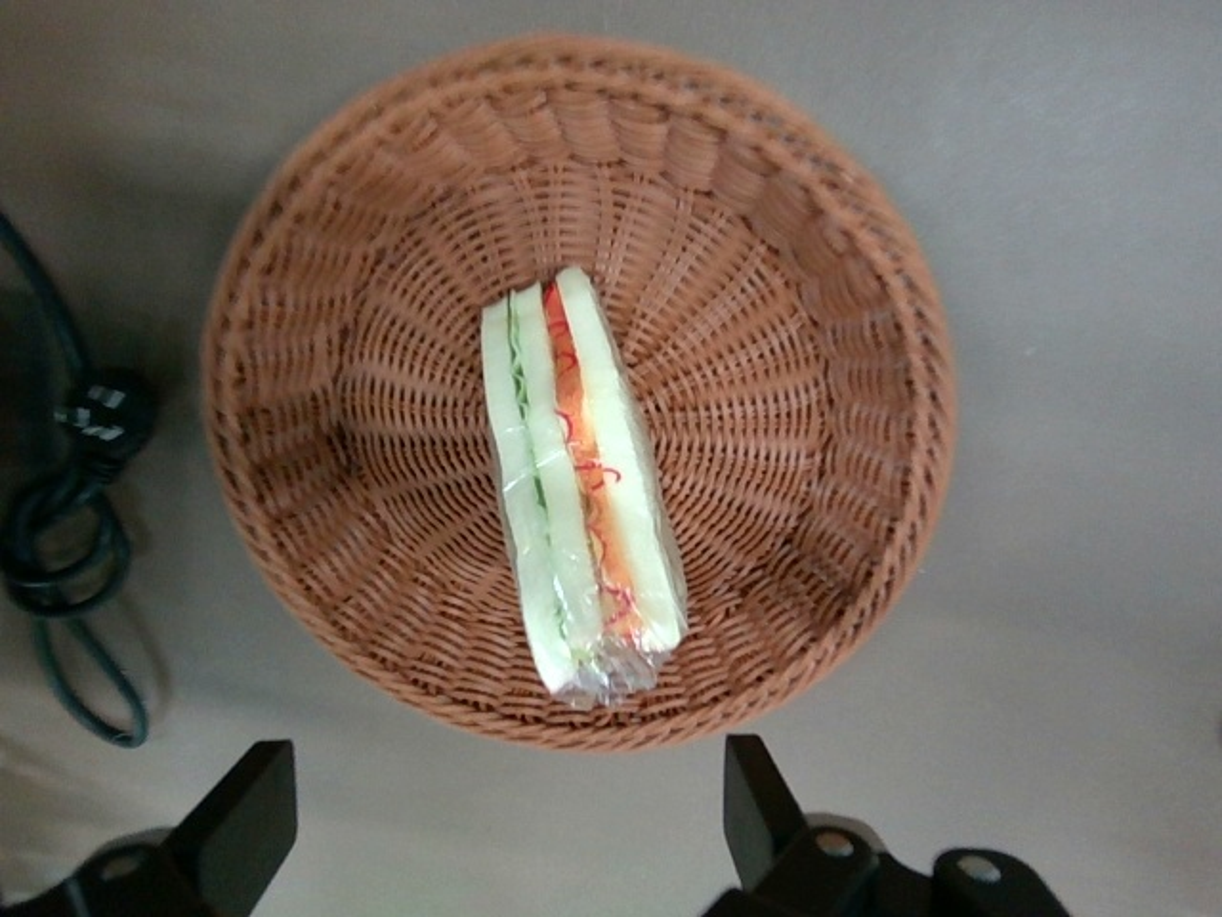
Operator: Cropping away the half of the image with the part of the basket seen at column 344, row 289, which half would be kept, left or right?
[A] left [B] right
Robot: [B]
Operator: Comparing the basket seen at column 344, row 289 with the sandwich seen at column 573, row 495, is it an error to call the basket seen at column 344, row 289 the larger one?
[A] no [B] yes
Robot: [A]
